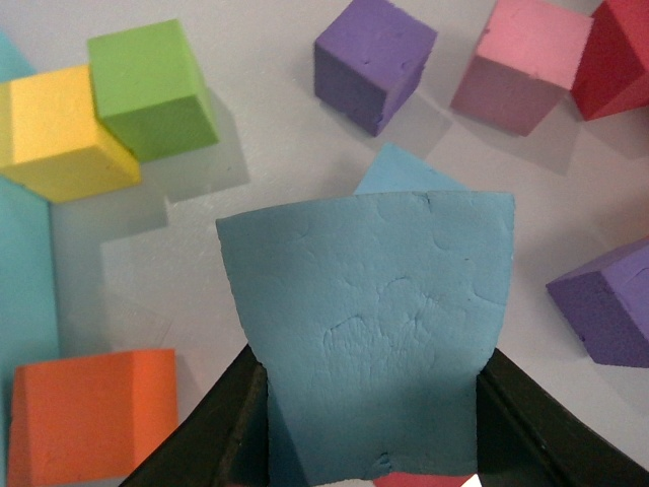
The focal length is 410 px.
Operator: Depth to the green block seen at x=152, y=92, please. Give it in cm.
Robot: 24.1 cm
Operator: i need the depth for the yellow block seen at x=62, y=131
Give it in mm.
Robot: 235 mm
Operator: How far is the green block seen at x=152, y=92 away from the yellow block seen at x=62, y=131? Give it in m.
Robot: 0.057 m
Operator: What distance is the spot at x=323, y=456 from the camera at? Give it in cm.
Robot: 8.5 cm
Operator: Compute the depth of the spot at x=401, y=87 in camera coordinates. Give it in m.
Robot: 0.265 m
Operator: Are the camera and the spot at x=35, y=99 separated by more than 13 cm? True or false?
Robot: true
